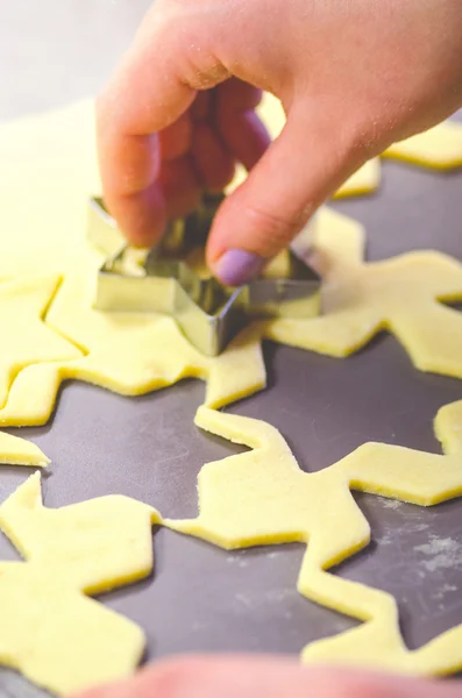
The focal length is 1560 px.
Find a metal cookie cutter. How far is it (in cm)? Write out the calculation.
Location: (190, 289)
Endpoints: (90, 240), (318, 310)
Apparent span = √((318 − 90)² + (310 − 240)²) = 239 px
True span ≈ 6.8 cm
Depth = focal length × true span / apparent span = 1560 × 6.8 / 239 = 44.4 cm
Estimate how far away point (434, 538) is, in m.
0.379
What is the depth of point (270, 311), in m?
0.448
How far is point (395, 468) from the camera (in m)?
0.393
